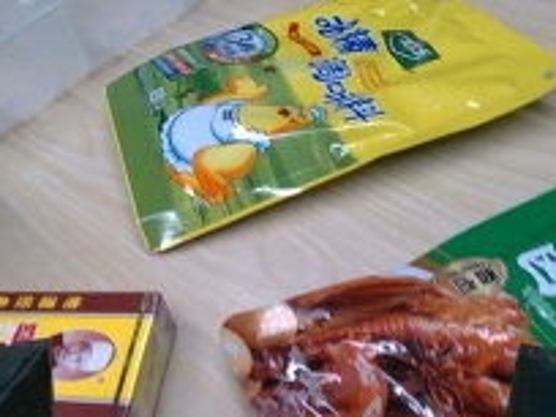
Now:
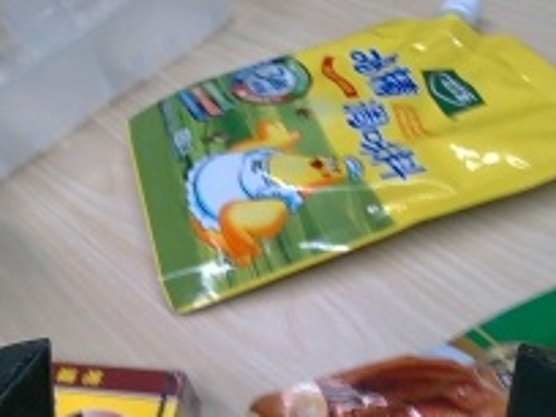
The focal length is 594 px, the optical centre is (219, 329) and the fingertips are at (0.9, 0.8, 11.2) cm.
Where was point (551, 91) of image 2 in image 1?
[500, 44]
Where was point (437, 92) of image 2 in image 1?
[395, 50]
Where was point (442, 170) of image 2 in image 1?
[400, 112]
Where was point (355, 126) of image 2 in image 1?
[319, 79]
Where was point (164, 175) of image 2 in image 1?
[140, 129]
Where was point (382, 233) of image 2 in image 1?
[346, 169]
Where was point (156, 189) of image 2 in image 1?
[132, 142]
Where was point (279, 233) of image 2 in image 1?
[249, 173]
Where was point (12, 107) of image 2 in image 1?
out of view
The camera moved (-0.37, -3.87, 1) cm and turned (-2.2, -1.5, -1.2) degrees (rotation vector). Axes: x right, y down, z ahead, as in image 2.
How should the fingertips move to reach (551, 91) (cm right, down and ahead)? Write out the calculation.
Same point in image 1: (500, 44)
Lens distortion: small
Without the rotation = (500, 44) rotated by (2.2, 1.5, 1.2) degrees = (531, 18)
Disparity in y = 18 - 91 = -73 px
Pixels from centre = 18 - 329 = -311 px
Depth = (focal length * move down - pixels from centre * move ahead) / disparity = (594 * (-3.87) - (-311) * 1) / (-73) = (-2298.78 - (-311)) / (-73) = -1987.78 / (-73) = 27.2 cm
Right of the camera ≈ 15.4 cm
Down from the camera ≈ -11.1 cm
From the fingertips = (right, down, depth) - fingertips = (15.4, -11.1, 27.2) - (0.9, 0.8, 11.2) = (14.5, -11.9, 16.0) cm
Between the fingers? no
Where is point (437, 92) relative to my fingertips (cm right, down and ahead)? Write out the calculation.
Same point in image 1: (395, 50)
Lens distortion: small
Without the rotation = (395, 50) rotated by (2.2, 1.5, 1.2) degrees = (422, 23)
Disparity in y = 23 - 92 = -69 px
Pixels from centre = 23 - 329 = -306 px
Depth = (focal length * move down - pixels from centre * move ahead) / disparity = (594 * (-3.87) - (-306) * 1) / (-69) = (-2298.78 - (-306)) / (-69) = -1992.78 / (-69) = 28.9 cm
Right of the camera ≈ 10.7 cm
Down from the camera ≈ -11.6 cm
From the fingertips = (right, down, depth) - fingertips = (10.7, -11.6, 28.9) - (0.9, 0.8, 11.2) = (9.8, -12.4, 17.7) cm
Between the fingers? no
